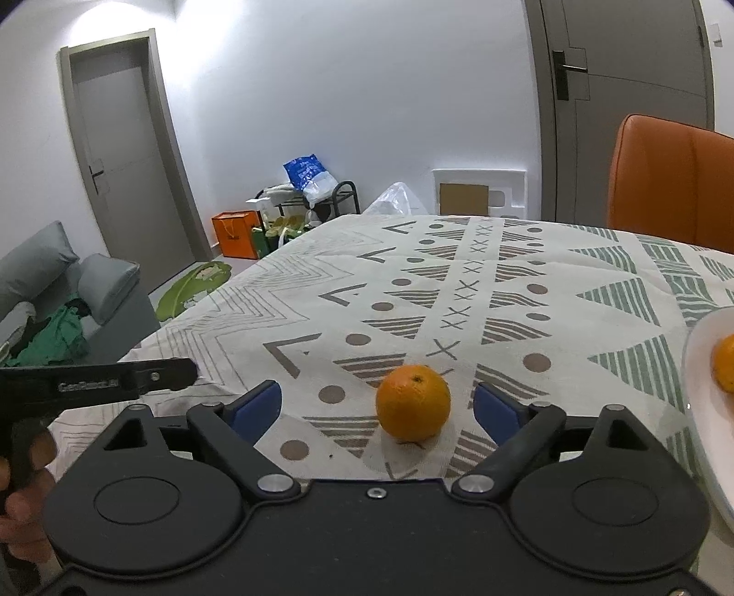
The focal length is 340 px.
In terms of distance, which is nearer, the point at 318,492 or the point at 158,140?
the point at 318,492

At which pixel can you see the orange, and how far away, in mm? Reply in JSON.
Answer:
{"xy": [413, 402], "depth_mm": 163}

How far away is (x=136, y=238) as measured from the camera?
2.035 m

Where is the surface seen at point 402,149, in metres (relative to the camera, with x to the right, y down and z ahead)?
(0.130, -0.775, 1.614)

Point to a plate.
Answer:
[702,413]

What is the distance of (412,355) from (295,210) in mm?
1884

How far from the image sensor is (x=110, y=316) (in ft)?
3.735

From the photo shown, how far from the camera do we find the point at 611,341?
200mm

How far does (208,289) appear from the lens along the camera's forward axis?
2108 millimetres

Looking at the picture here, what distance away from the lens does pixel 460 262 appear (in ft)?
1.100

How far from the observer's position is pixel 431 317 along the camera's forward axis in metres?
0.259

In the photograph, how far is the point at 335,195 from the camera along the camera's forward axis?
170.7 centimetres

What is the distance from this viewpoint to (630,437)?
0.216 feet

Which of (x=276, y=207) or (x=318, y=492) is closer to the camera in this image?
(x=318, y=492)

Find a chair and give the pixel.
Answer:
(670,184)

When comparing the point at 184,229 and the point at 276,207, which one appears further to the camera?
the point at 184,229

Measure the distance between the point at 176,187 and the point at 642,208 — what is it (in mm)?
2748

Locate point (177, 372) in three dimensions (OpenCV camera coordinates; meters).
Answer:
(-0.113, 0.040, 0.168)

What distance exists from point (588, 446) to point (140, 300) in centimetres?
161.2

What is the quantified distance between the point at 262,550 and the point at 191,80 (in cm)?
286.5
